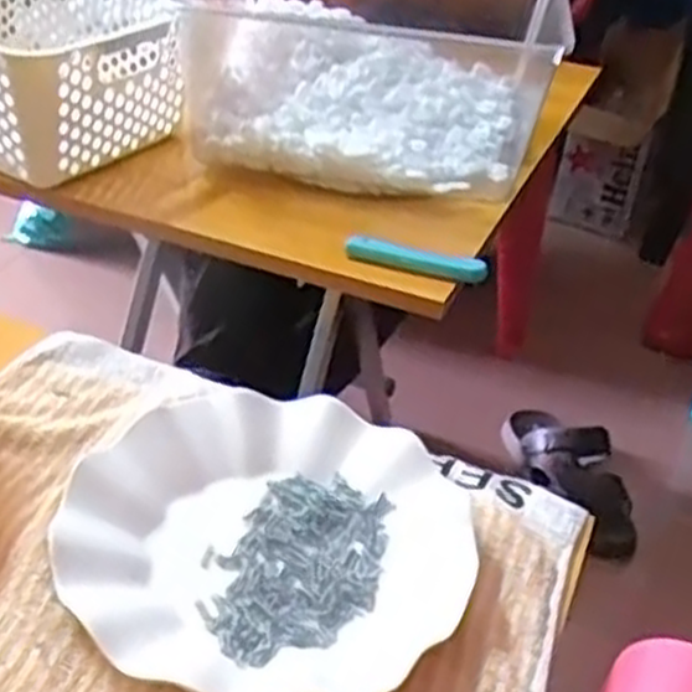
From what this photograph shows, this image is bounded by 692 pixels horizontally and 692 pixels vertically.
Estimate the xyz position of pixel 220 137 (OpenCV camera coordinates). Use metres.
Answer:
(-0.102, -0.169, 0.786)

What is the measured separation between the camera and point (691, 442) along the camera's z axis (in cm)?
141.3

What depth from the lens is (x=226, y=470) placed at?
1.619 feet

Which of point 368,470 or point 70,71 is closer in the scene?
point 368,470

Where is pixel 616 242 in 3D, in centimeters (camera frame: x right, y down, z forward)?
(49.9, -19.1, 183.6)

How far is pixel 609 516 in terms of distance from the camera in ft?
3.962

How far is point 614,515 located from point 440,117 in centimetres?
57.8

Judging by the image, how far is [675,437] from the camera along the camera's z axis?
142.4 centimetres

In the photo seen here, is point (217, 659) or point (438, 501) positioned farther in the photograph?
point (438, 501)

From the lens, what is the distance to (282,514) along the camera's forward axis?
18.39 inches

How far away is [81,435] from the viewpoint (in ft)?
1.657

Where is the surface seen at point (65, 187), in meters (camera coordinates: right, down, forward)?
(-0.220, -0.124, 0.758)

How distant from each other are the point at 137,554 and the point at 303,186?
1.393 ft

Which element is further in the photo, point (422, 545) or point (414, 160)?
point (414, 160)

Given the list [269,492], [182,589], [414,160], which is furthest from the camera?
[414,160]

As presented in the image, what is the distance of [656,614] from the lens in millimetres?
1149

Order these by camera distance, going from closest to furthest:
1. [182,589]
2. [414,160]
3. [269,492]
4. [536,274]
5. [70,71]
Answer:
[182,589] < [269,492] < [70,71] < [414,160] < [536,274]

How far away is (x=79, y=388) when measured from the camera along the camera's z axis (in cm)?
54.5

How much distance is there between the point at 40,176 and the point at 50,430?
311 millimetres

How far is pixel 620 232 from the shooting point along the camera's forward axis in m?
1.868

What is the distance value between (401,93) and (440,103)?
37 millimetres

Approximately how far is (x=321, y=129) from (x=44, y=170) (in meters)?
0.225

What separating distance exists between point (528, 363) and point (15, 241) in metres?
0.889
